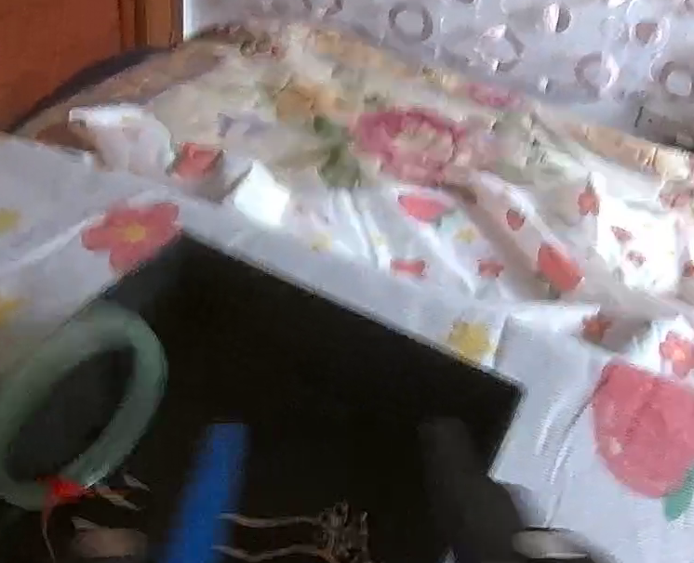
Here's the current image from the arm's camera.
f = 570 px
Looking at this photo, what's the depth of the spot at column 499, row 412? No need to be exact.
~6 in
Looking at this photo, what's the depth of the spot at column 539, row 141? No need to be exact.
~40 in
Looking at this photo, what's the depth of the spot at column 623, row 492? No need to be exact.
~8 in
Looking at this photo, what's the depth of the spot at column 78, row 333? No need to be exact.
~6 in
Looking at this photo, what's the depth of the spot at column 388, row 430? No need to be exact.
~7 in
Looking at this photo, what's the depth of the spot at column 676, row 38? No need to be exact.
~58 in
